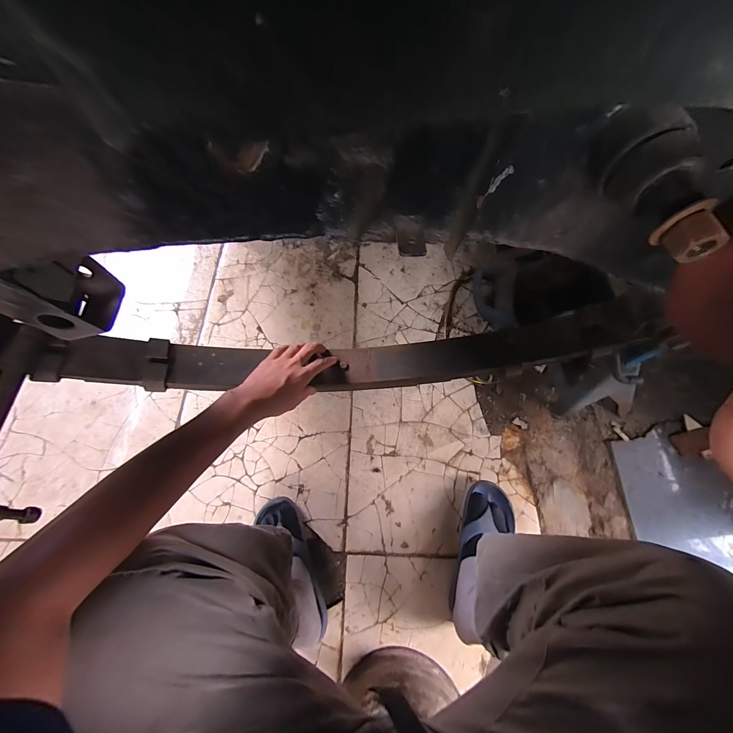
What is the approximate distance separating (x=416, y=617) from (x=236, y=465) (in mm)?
472

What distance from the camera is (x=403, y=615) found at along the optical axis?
1.912ft

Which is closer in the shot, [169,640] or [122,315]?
[169,640]

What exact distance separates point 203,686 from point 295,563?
1.094 feet

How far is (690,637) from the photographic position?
0.699 feet

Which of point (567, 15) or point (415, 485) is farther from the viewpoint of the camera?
point (415, 485)

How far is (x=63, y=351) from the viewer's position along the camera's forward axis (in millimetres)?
387

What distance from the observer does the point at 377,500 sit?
2.184 ft

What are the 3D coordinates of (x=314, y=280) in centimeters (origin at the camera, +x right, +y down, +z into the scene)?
(-14.7, -24.6, 89.2)

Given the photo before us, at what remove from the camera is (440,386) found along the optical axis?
775 millimetres

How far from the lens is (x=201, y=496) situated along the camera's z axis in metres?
0.673

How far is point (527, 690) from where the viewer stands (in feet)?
0.966

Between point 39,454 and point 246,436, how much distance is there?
17.74 inches

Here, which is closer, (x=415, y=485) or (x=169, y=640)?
(x=169, y=640)

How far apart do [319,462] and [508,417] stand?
461mm

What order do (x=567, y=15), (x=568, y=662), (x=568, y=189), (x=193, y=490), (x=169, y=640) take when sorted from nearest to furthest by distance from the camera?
(x=567, y=15) → (x=568, y=189) → (x=169, y=640) → (x=568, y=662) → (x=193, y=490)

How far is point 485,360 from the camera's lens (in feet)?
1.659

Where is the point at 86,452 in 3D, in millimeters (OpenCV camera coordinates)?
(-617, 189, 689)

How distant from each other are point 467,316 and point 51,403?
106.6cm

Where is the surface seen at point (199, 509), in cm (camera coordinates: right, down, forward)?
(-35.5, 30.2, 66.1)

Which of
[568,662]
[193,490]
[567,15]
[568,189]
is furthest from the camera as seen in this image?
[193,490]

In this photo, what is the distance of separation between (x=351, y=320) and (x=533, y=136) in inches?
26.93

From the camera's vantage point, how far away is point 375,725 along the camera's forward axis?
354mm
